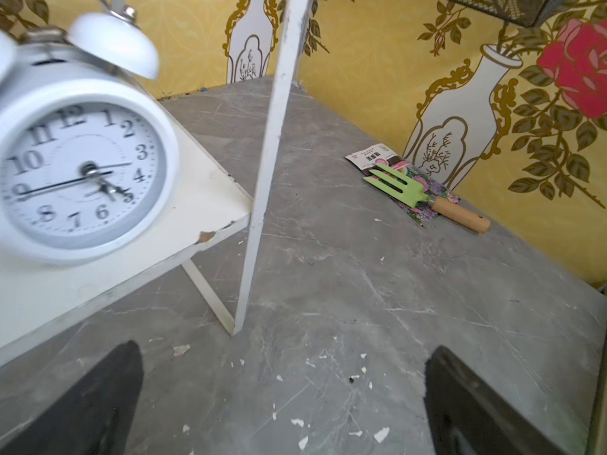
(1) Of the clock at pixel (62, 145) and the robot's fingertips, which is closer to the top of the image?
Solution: The clock at pixel (62, 145) is closer to the top edge than the robot's fingertips.
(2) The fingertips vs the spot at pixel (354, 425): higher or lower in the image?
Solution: The fingertips are higher in the image.
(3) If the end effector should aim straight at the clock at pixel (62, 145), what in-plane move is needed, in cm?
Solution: Depth aside, aligning with the clock at pixel (62, 145) needs a move of 8.8 cm left and 4.3 cm up.
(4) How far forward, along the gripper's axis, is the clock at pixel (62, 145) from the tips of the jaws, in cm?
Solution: Moving straight along its axis, the tool tip reaches the level of the clock at pixel (62, 145) after 6.0 cm.
